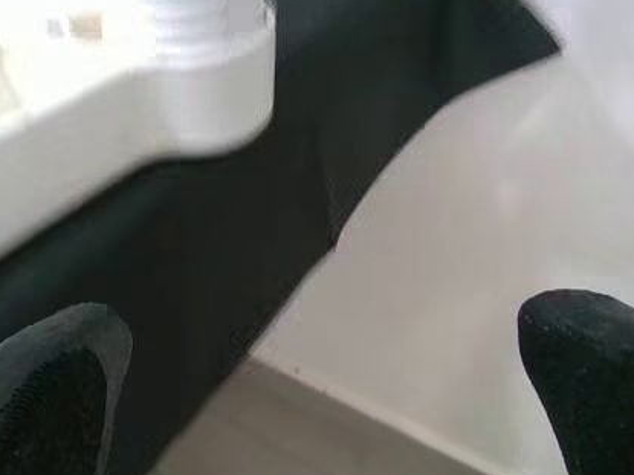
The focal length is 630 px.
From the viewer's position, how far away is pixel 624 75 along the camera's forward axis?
16.96 inches

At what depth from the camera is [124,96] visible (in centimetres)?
20.6

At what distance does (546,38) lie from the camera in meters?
0.437

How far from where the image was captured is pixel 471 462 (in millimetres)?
869

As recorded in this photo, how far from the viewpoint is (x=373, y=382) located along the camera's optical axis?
34.08 inches

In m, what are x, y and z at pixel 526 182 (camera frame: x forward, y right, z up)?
(0.527, 0.173, 0.045)

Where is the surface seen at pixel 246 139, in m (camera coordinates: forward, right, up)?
(0.256, -0.029, 0.040)

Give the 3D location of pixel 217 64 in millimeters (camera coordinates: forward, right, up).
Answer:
(218, -35, 60)

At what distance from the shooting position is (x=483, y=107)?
498 mm

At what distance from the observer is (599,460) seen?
0.273 ft

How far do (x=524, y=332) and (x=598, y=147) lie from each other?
41.9 cm

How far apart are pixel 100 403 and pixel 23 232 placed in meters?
0.127

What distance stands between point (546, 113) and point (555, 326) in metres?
0.418

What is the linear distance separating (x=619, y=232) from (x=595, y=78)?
0.140m

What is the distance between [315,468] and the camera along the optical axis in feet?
2.855

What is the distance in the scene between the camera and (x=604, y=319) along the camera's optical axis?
3.42 inches

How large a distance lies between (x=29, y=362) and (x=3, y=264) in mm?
133
